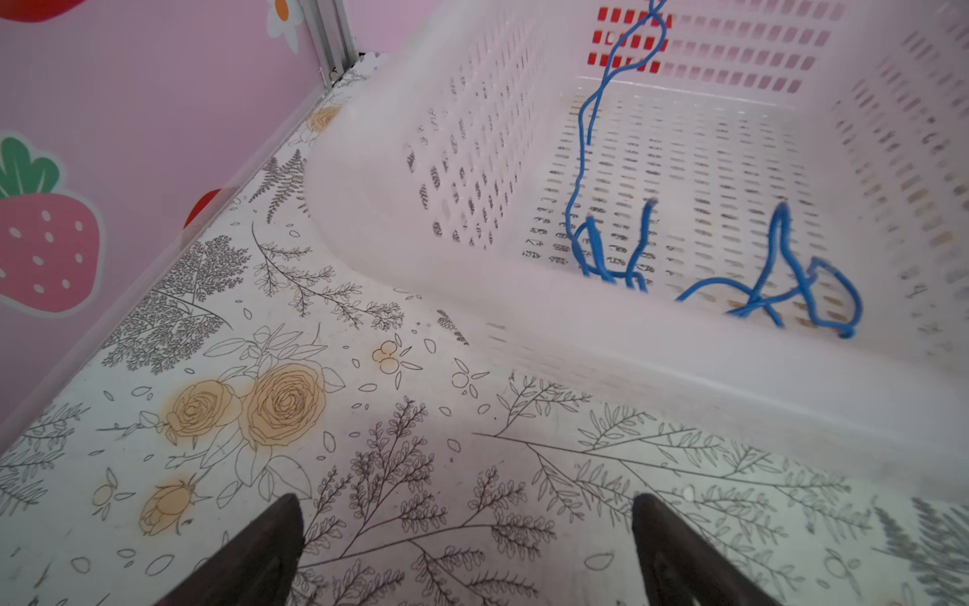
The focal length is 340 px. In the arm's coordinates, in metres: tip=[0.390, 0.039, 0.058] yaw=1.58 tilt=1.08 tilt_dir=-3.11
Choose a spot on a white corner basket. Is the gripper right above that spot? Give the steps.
White corner basket: at (799, 102)
Spot straight below the gripper: (472, 532)
Gap right in the picture ≈ 0.259 m
Gap up in the picture ≈ 0.267 m
Picture right, in the arm's axes = (cos(yaw), sin(yaw)) = (cos(1.58), sin(1.58)) = (-0.009, 1.000)
Picture up, in the arm's axes = (-sin(yaw), cos(yaw)) = (-1.000, -0.009)
Move = gap right × picture right + gap up × picture up = 0.259 × (-0.009, 1.000) + 0.267 × (-1.000, -0.009) = (-0.269, 0.257) m
New position = tip + move = (0.390, 0.039) + (-0.269, 0.257) = (0.121, 0.296) m
Distance to move = √((-0.269)² + 0.257²) = 0.372 m
Lined up (within 0.02 m)? 0.372 ≥ 0.02, so no
